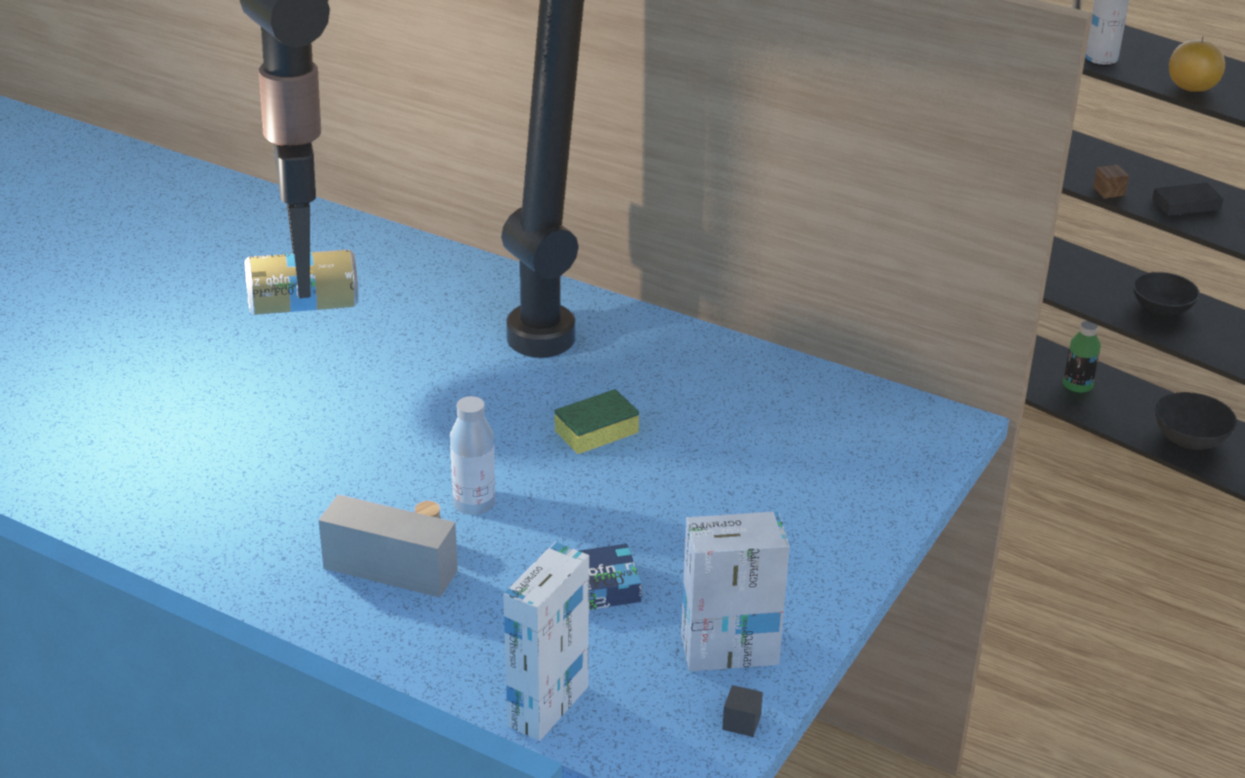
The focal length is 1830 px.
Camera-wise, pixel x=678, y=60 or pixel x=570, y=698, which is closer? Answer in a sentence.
Pixel x=570, y=698 is the nearer one.
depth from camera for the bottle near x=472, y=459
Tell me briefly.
Depth: 2.01 metres.
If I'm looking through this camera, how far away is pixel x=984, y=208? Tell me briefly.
2.10 metres, roughly.
